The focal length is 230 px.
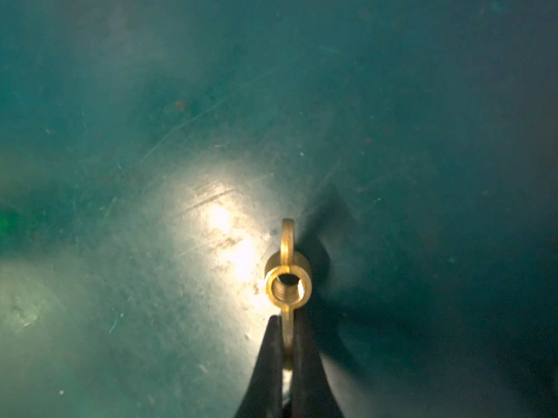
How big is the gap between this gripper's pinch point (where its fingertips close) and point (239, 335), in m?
0.025

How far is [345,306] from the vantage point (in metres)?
0.093

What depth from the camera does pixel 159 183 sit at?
11.6cm

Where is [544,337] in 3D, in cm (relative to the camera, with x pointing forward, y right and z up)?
(7.6, 8.3, -3.7)

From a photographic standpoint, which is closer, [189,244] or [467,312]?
[467,312]

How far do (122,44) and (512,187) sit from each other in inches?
7.06

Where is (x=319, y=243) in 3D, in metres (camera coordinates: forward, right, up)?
(0.095, 0.016, -0.013)

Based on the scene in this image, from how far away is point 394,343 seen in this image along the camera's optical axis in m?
0.088

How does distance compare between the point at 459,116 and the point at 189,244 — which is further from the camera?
the point at 189,244

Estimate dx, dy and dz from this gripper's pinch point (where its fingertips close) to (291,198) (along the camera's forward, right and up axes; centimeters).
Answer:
(0.1, 0.2, 5.3)

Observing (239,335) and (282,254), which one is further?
(239,335)

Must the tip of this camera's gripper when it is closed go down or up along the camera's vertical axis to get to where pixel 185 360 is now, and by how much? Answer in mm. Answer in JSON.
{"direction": "down", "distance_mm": 21}

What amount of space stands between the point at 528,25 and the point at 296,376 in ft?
0.400

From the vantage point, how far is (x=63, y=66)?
13.3cm

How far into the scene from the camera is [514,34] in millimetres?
74

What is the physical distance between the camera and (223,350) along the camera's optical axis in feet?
0.359

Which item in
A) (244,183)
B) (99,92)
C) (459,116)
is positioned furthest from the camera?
(99,92)

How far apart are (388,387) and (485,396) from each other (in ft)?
0.097

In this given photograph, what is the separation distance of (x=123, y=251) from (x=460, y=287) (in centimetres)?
15.2

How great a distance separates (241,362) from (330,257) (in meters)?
0.061

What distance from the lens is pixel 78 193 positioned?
134 millimetres

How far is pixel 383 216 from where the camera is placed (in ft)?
0.287

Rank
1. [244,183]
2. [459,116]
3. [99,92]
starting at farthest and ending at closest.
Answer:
1. [99,92]
2. [244,183]
3. [459,116]

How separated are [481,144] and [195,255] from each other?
0.119 meters

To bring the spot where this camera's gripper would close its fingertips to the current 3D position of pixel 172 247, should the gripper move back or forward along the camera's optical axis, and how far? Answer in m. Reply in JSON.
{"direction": "forward", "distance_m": 0.020}

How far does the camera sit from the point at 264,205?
0.101m

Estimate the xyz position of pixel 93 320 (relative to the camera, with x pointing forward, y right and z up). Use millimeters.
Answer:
(134, -106, -60)
